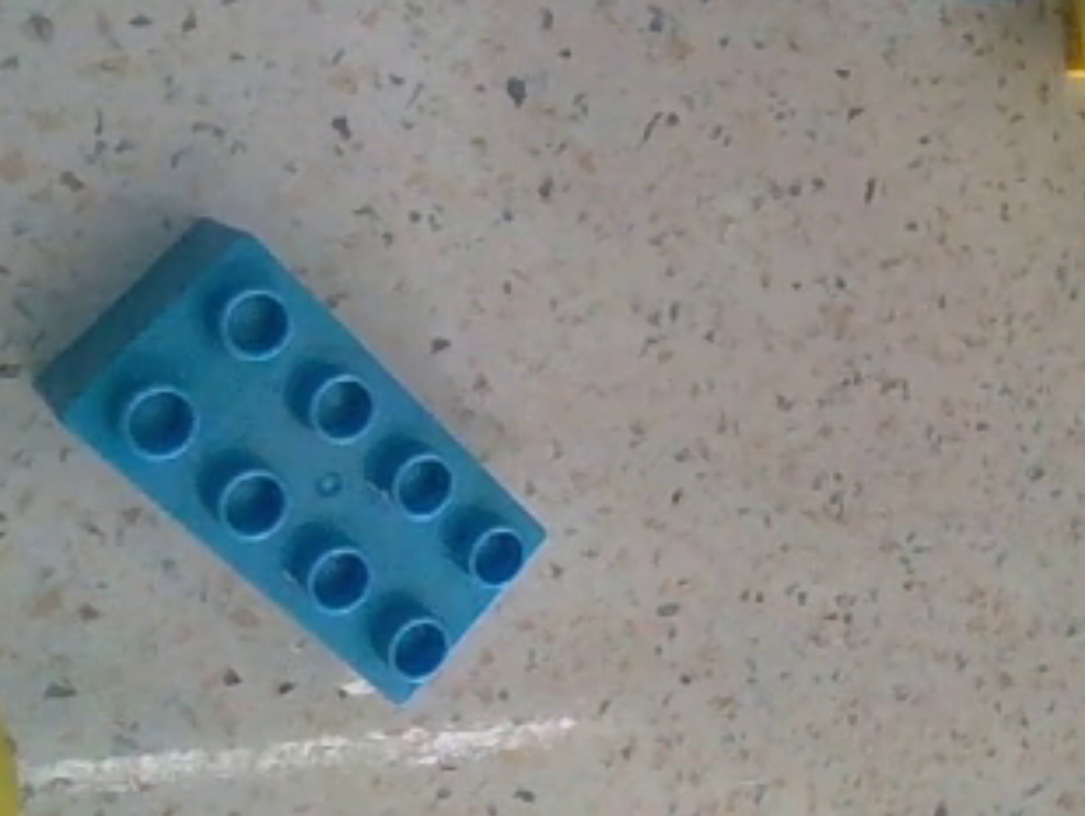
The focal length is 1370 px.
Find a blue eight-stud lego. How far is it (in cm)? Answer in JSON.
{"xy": [292, 460], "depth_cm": 17.6}
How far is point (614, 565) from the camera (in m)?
0.23
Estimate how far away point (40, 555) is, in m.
0.18
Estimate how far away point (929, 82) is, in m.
0.25
